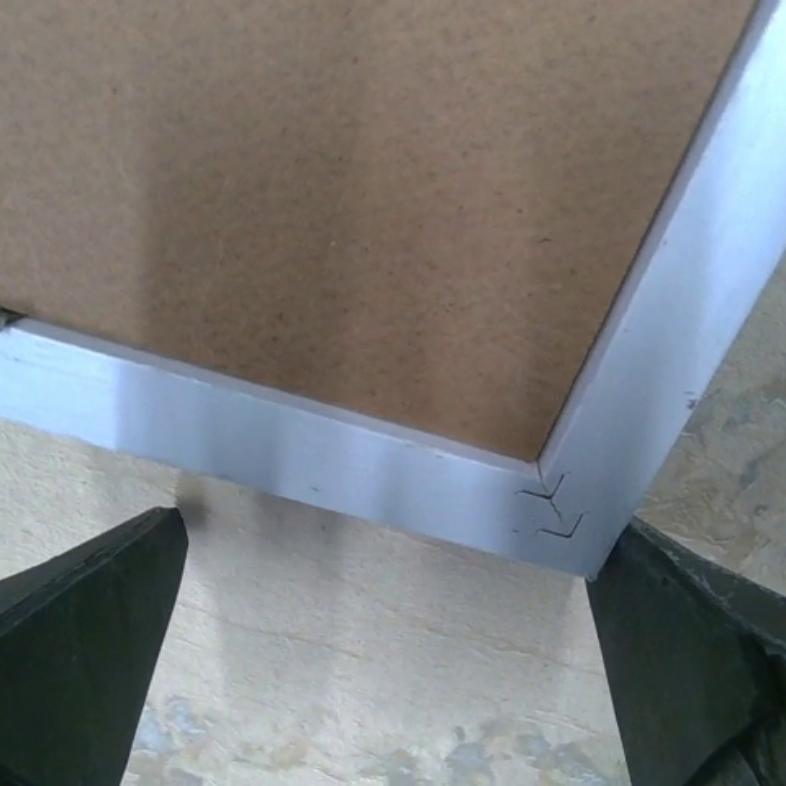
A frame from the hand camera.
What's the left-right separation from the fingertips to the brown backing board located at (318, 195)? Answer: left: 0.8 centimeters
